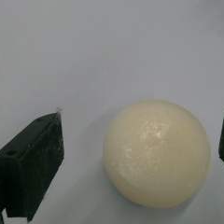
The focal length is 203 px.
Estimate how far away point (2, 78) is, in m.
0.187
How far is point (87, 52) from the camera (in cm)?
20.4
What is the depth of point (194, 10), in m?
0.239
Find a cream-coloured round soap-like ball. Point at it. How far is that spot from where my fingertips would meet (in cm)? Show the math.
Where the fingertips would meet: pixel (137, 125), depth: about 11.4 cm
Cream-coloured round soap-like ball: pixel (155, 151), depth: about 11.6 cm
Forward = object depth - fingertip depth = 11.6 - 11.4 = 0.2 cm
Right of the fingertips: about 1.0 cm
Down from the fingertips: about 1.5 cm
Total distance = sqrt(forward^2 + right^2 + down^2) = sqrt(0.2^2 + 1.0^2 + 1.5^2) = 1.8 cm
